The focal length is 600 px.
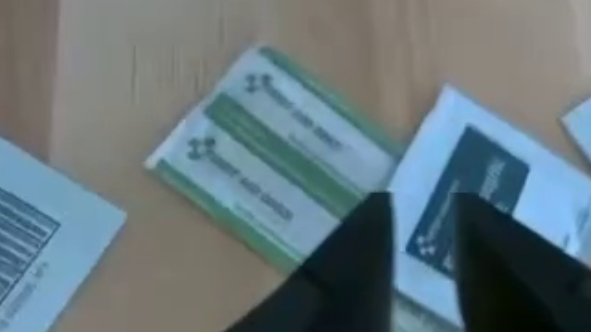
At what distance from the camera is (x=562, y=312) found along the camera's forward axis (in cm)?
6.1

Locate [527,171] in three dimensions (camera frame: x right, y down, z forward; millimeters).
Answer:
(60, 2, 148)

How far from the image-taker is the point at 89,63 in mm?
133

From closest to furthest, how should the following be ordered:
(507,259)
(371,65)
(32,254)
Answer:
1. (507,259)
2. (32,254)
3. (371,65)

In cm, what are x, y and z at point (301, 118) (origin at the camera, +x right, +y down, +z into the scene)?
(0.2, -1.1, 14.0)

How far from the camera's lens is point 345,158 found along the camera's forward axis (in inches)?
5.52

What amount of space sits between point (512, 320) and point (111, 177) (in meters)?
0.09

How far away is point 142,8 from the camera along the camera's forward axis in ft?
0.45

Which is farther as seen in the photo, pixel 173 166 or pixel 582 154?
pixel 582 154

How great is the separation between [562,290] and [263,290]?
0.08m

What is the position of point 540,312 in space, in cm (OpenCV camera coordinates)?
(2.6, 1.6, 6.2)

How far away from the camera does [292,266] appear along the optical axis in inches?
5.28

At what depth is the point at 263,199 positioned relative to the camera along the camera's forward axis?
13.5cm

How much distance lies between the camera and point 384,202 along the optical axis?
0.10m

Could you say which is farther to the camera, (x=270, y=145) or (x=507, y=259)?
(x=270, y=145)

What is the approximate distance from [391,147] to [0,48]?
8.8 cm

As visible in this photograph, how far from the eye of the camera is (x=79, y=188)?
0.420ft

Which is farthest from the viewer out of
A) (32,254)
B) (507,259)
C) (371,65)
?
(371,65)

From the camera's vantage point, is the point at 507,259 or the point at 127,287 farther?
the point at 127,287

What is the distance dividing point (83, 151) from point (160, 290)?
0.108 feet

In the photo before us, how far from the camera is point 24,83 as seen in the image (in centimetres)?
13.0

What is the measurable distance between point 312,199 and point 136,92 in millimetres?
45
